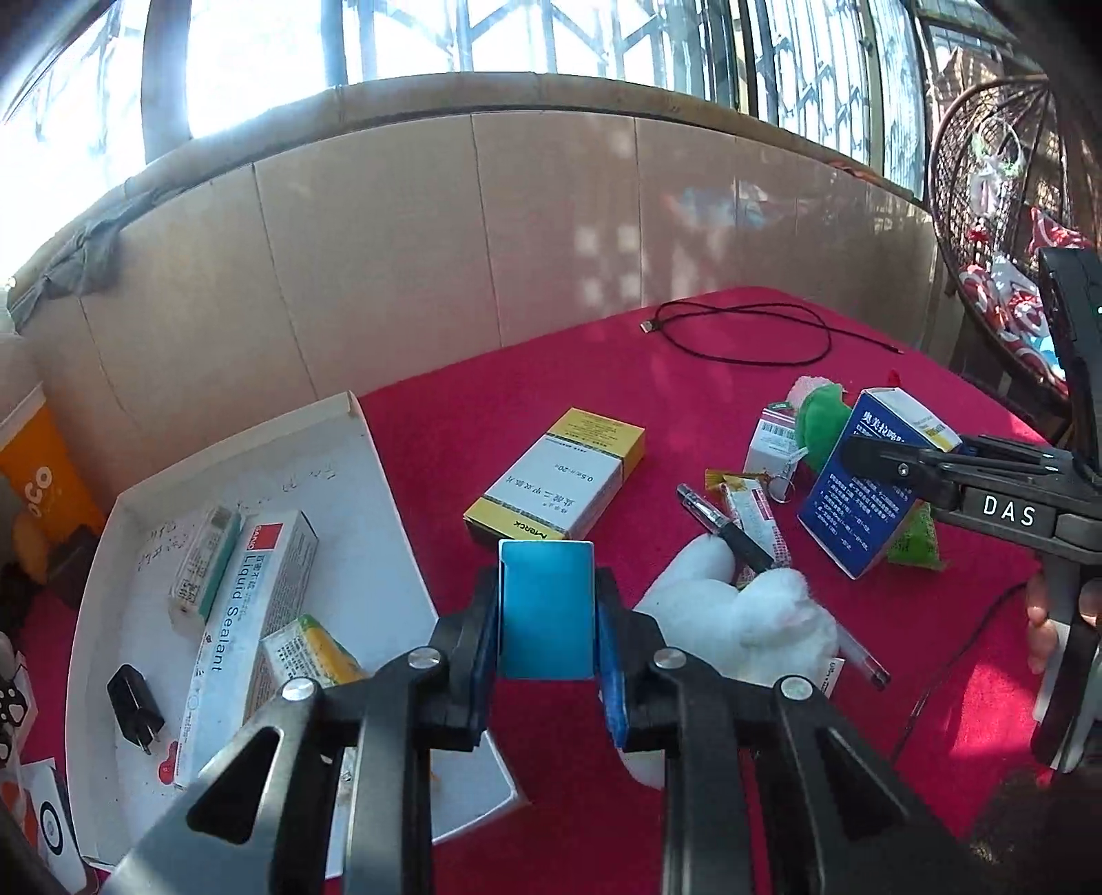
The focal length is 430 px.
To put the white plush at the image centre by turning the camera, should the camera turn left or right?
=> right
Should a planner that only sees the right half of the picture be able to grasp the white plush?
=> yes
